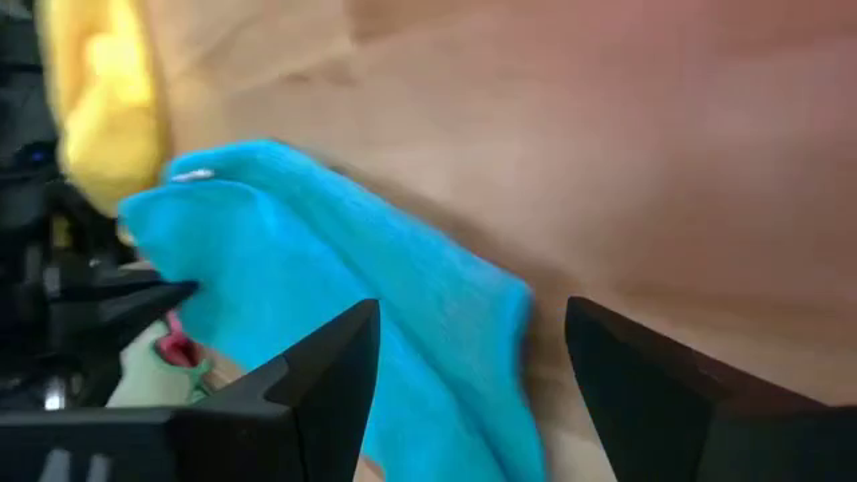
Of two statements, 'the yellow cloth located at <97, 54> is left of the centre' and 'the yellow cloth located at <97, 54> is right of the centre', which is true, the second or the first?
Answer:
the first
When the towel located at <257, 225> is dragged toward the photo's centre, which side of it leads, right or left?
Answer:
right
